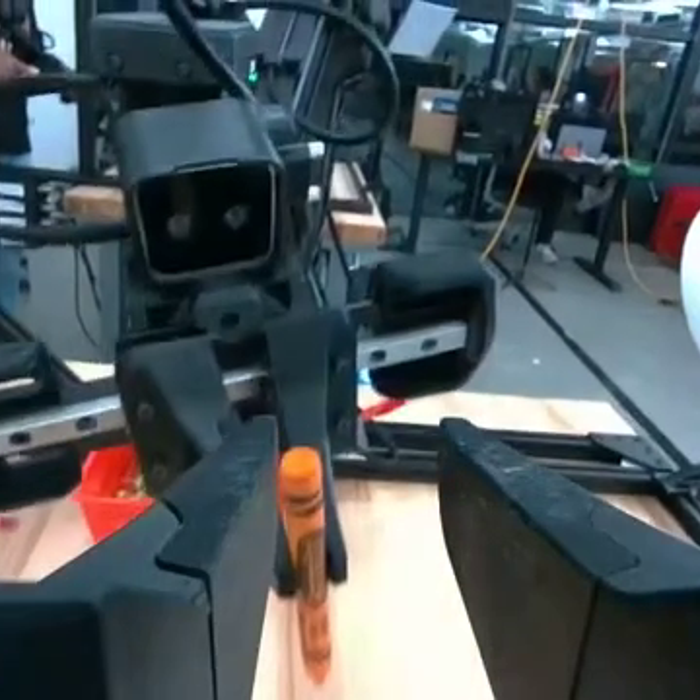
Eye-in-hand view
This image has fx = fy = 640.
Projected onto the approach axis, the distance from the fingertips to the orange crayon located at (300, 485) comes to 1.5 cm.
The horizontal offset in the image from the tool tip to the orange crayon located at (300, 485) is 1.2 cm to the left.
